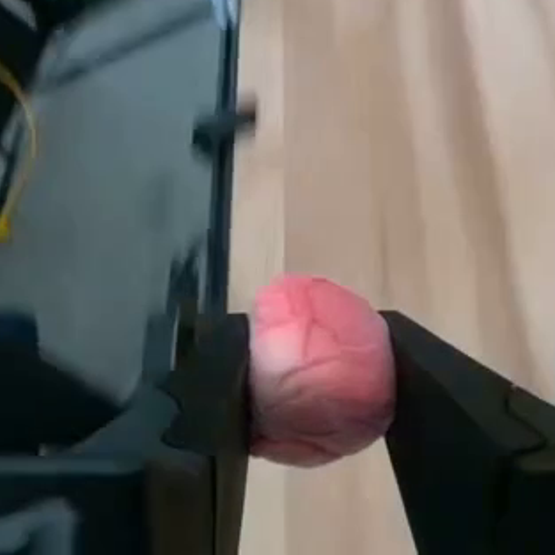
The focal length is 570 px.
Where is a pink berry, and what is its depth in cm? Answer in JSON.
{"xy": [318, 367], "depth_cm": 8.5}
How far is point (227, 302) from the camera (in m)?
0.362
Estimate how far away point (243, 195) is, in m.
0.388
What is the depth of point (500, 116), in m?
0.311
